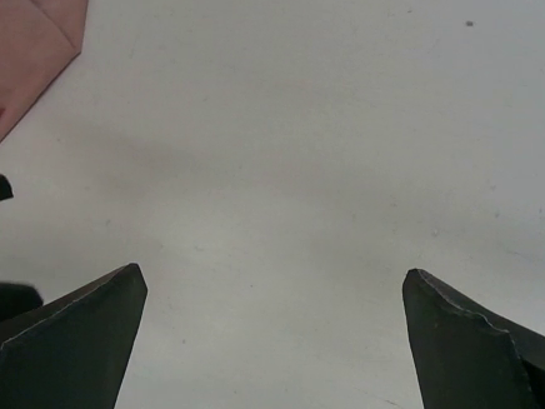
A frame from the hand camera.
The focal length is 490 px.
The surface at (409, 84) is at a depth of 0.425 meters.
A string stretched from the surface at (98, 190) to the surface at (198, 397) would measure 0.228 meters.
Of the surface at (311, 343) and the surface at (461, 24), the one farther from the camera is the surface at (461, 24).
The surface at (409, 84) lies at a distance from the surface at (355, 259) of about 0.163 meters.
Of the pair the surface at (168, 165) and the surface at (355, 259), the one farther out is the surface at (168, 165).
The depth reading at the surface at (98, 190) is 0.490 meters.
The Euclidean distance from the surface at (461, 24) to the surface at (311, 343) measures 0.305 meters.
